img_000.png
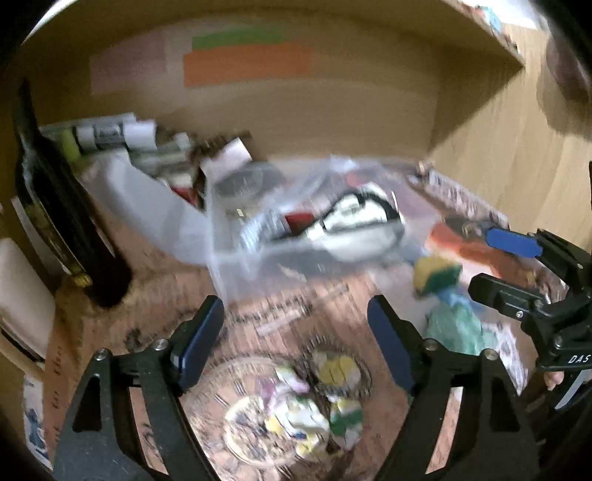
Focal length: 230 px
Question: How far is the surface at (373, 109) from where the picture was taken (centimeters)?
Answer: 37.4

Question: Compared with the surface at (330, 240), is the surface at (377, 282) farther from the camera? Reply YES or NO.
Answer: YES

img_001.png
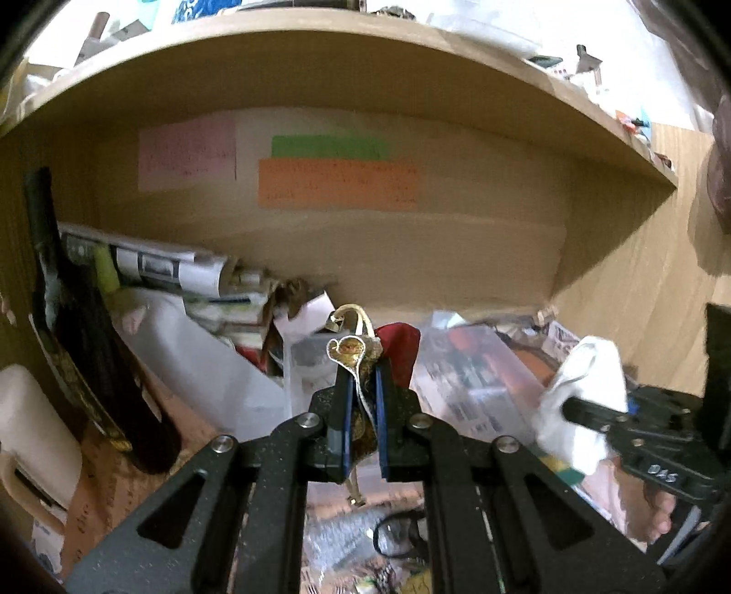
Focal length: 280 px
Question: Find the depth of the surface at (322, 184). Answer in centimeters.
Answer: 32.2

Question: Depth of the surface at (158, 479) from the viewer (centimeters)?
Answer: 17.1

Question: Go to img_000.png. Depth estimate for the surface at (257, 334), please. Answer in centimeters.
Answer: 19.3

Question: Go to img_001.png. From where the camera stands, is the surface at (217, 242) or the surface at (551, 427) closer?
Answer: surface at (551, 427)

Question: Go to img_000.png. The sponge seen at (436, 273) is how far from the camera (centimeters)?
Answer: 20.7

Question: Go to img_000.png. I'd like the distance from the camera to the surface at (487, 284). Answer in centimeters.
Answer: 9.3

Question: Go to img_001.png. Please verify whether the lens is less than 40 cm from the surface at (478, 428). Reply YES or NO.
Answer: YES

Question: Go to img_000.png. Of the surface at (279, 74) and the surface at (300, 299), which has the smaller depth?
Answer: surface at (300, 299)

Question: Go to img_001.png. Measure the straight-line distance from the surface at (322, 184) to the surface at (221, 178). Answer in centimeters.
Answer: 12.8

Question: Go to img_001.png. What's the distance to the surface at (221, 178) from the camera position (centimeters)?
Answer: 28.9

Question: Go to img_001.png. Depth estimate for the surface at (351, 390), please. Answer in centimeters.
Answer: 9.4

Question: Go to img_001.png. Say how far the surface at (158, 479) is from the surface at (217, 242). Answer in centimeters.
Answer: 29.0

